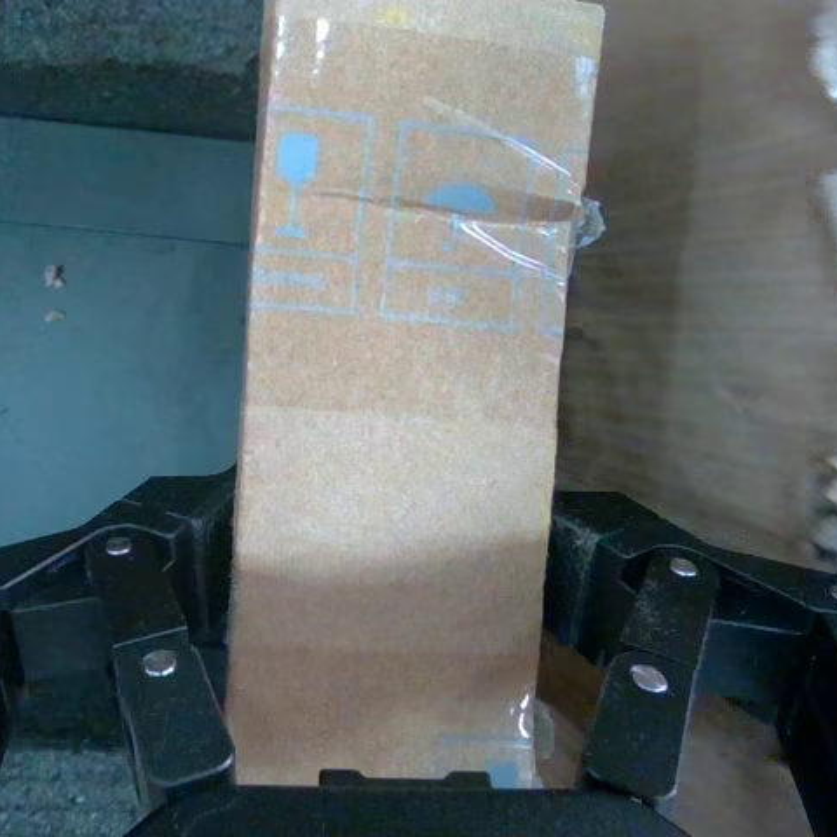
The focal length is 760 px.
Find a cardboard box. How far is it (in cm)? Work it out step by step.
Pixel: (428, 96)
Edges: (246, 381), (554, 401)
Size in pixels = √((554 − 246)² + (401 − 381)²) = 309 px
Actual size ≈ 5.1 cm
Depth = focal length × actual size ÷ size in pixels = 760 × 5.1 ÷ 309 = 12.5 cm
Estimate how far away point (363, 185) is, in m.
0.121
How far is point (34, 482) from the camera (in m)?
0.318
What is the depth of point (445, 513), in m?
0.127
